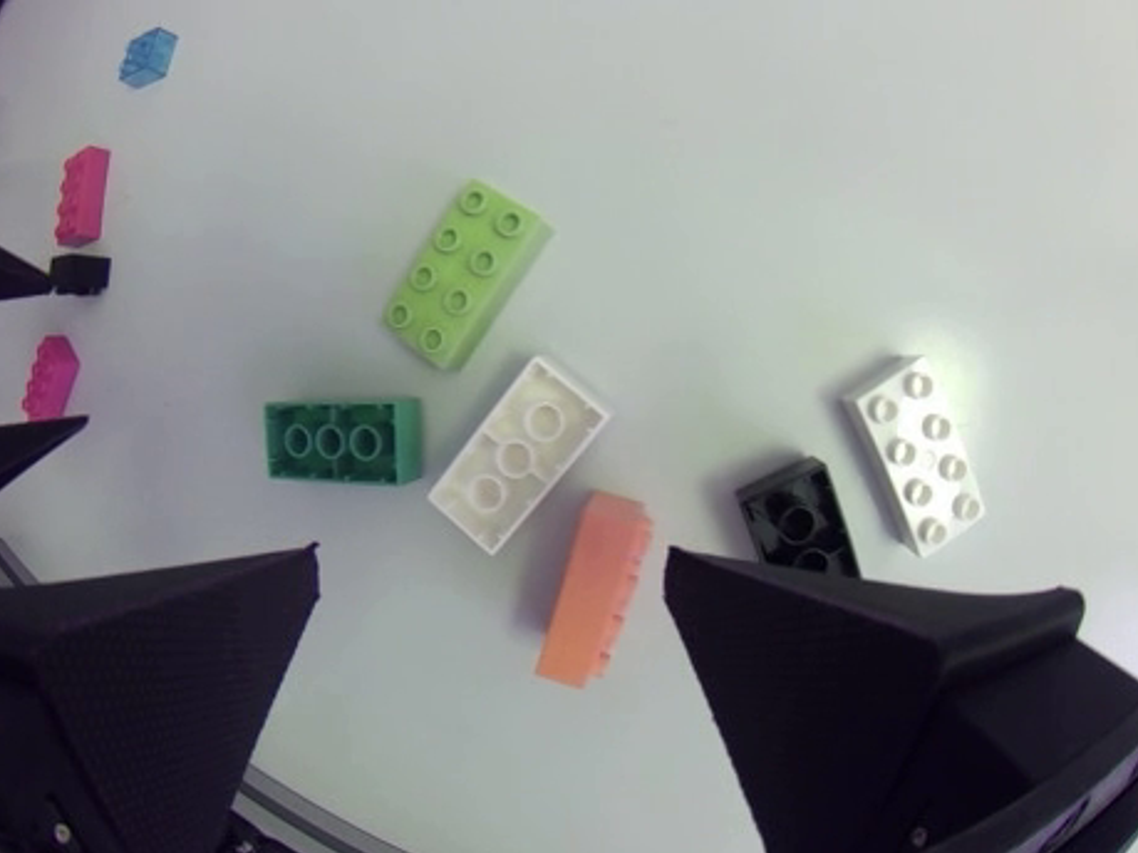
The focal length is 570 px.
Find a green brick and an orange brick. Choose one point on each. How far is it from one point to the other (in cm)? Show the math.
Green brick: pixel (489, 234), depth ≈ 18.6 cm
Orange brick: pixel (616, 524), depth ≈ 17.0 cm
Gap in the image plane ≈ 10.3 cm
Depth gap = 18.6 - 17.0 = 1.6 cm
Distance = √(gap in the image plane² + depth gap²) = √(10.3² + 1.6²) = 10.4 cm
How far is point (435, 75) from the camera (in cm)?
20.7
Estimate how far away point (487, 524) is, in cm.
19.2
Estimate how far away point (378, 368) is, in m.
0.224
